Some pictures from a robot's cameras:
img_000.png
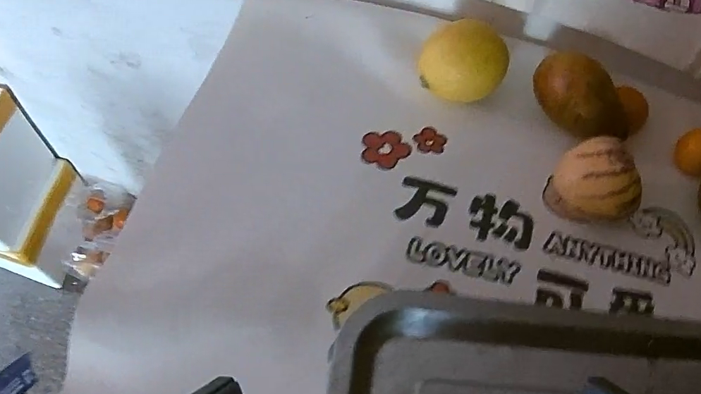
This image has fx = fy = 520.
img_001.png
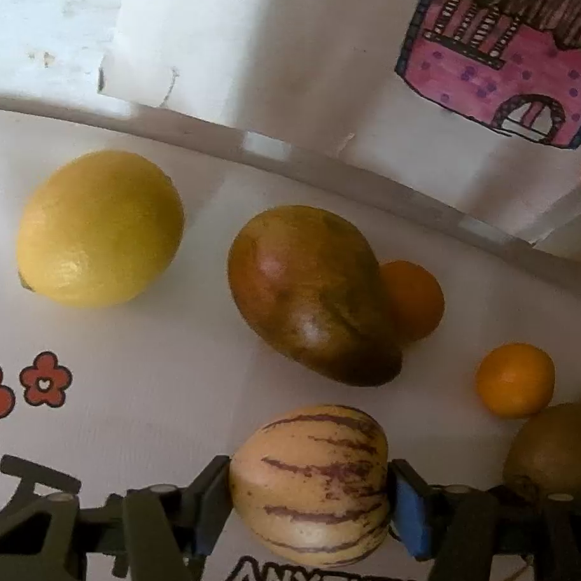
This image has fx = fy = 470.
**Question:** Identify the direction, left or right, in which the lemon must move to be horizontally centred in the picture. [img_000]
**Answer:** left

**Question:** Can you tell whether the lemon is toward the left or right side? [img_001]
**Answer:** left

